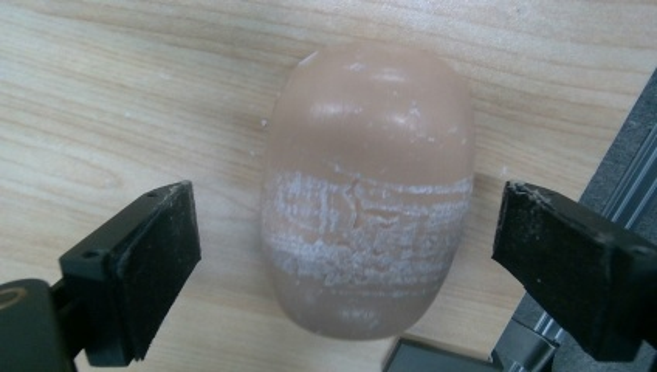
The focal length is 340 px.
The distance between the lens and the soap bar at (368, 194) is 7.9 centimeters.
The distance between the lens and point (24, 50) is 9.9 centimeters.
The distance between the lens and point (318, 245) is 8.3 centimeters.
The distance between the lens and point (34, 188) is 11.7 centimeters.
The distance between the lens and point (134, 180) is 11.4 centimeters.
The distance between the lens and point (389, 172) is 7.8 centimeters.
